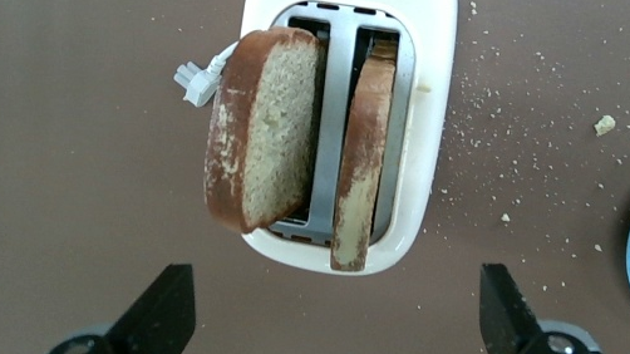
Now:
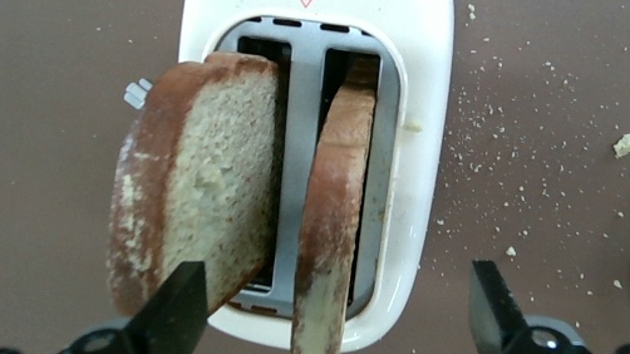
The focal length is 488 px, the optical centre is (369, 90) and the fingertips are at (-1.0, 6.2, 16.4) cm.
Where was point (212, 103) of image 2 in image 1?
[278, 60]
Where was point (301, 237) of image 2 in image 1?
[344, 153]
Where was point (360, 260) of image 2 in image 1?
[380, 198]
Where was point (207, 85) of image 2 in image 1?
[276, 46]
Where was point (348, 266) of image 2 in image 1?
[377, 178]
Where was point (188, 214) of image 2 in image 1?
[260, 139]
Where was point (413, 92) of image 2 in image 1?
[425, 61]
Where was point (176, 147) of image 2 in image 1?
[256, 86]
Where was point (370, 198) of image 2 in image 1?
[390, 145]
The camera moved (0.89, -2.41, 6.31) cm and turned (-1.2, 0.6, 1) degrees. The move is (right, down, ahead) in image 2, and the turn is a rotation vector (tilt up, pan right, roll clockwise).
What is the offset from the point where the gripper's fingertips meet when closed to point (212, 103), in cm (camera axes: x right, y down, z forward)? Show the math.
In image 1: (278, 60)
Lens distortion: small
Corrected for the turn = (278, 60) rotated by (1.2, -0.6, -1) degrees = (272, 51)
Disparity in x = 272 - 212 = 60 px
Pixels from centre = 272 - 369 = -97 px
Depth = (focal length * move right - pixels from centre * move ahead) / disparity = (488 * 0.89 - (-97) * 6.31) / 60 = (434.32 - (-612.07)) / 60 = 1046.39 / 60 = 17.4 cm
Right of the camera = (x - centre x) * depth / focal length = (212 - 369) * 17.4 / 488 = -5.6 cm
Down from the camera = (y - centre y) * depth / focal length = (103 - 90) * 17.4 / 488 = 0.5 cm
Offset = (right, down, depth) - fingertips = (-5.6, 0.5, 17.4) - (-1.0, 6.2, 16.4) = (-4.6, -5.7, 1.0) cm
Between the fingers? no
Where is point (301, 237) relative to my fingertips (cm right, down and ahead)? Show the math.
In image 1: (344, 153)
Lens distortion: small
Corrected for the turn = (344, 153) rotated by (1.2, -0.6, -1) degrees = (340, 143)
Disparity in y = 143 - 237 = -94 px
Pixels from centre = 143 - 90 = 53 px
Depth = (focal length * move down - pixels from centre * move ahead) / disparity = (488 * (-2.41) - 53 * 6.31) / (-94) = (-1176.08 - 334.43) / (-94) = -1510.51 / (-94) = 16.1 cm
Right of the camera = (x - centre x) * depth / focal length = (301 - 369) * 16.1 / 488 = -2.2 cm
Down from the camera = (y - centre y) * depth / focal length = (237 - 90) * 16.1 / 488 = 4.8 cm
Offset = (right, down, depth) - fingertips = (-2.2, 4.8, 16.1) - (-1.0, 6.2, 16.4) = (-1.2, -1.4, -0.3) cm
Between the fingers? maybe
